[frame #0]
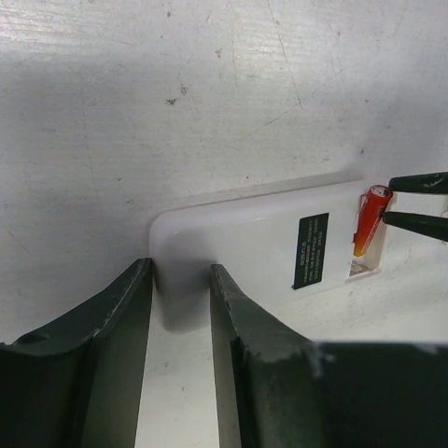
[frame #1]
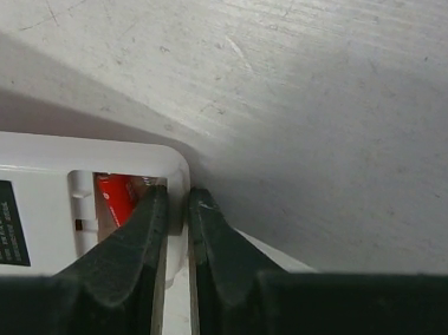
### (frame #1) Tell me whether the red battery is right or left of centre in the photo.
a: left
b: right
a: left

